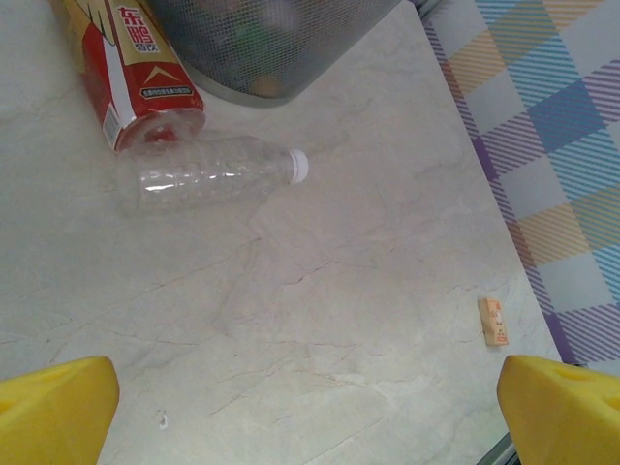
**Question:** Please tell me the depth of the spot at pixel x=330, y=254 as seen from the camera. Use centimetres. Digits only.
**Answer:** 38.5

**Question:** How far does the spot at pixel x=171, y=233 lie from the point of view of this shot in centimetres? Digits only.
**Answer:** 29.6

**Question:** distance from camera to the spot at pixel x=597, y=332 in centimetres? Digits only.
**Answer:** 61.7

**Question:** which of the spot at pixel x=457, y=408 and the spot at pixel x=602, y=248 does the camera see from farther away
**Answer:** spot at pixel x=602, y=248

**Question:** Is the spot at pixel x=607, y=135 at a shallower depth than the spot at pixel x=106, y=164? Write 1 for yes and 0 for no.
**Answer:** 0

